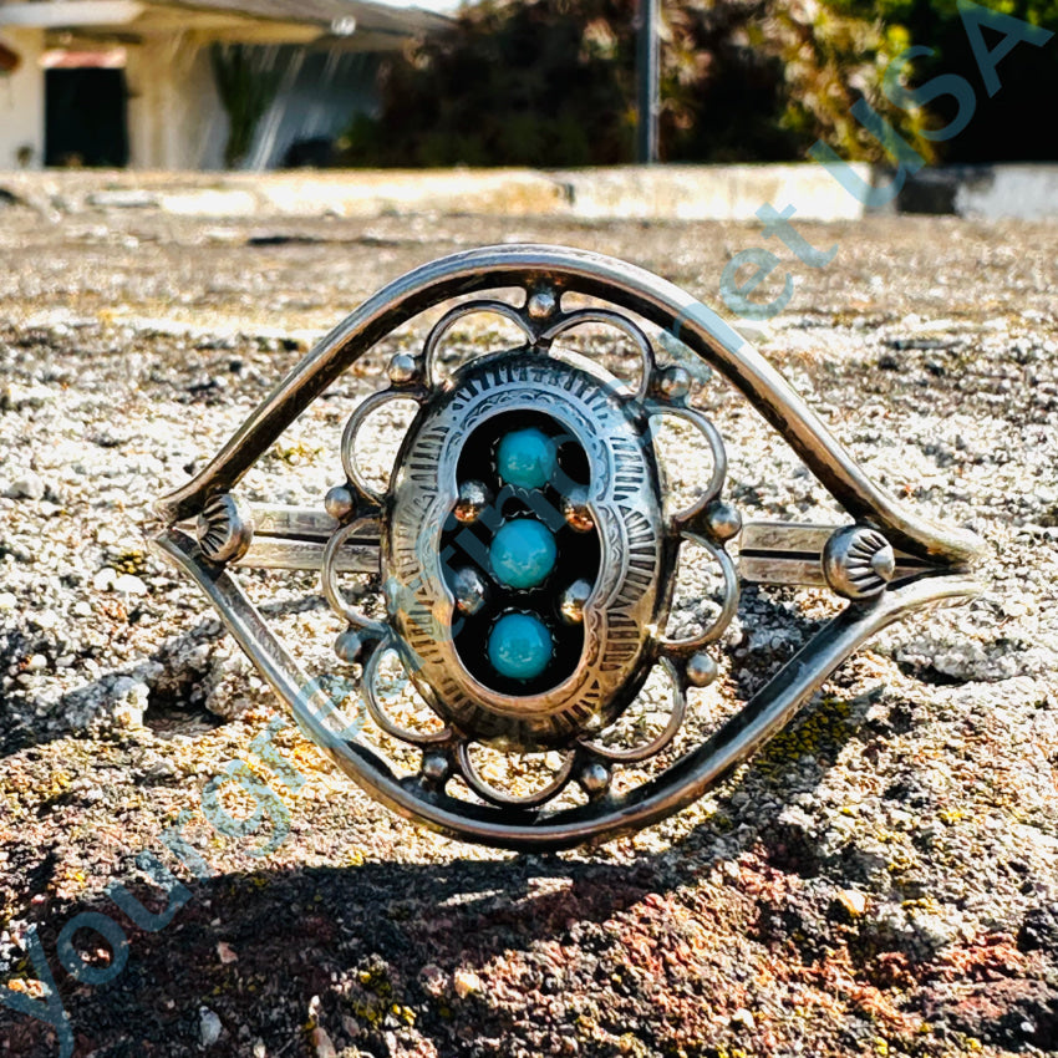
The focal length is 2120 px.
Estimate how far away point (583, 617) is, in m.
0.151
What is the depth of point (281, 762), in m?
0.170
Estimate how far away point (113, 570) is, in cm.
18.7
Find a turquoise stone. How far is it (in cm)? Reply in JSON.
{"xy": [523, 553], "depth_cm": 15.1}
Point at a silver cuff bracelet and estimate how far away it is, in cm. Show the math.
Pixel: (540, 557)
Endpoints: (154, 544), (970, 563)
Size in pixels = sqrt((970 - 154)^2 + (563 - 544)^2) = 816 px
Physical size: about 5.9 cm
Distance = focal length * physical size / size in pixels = 2120 * 5.9 / 816 = 15.3 cm
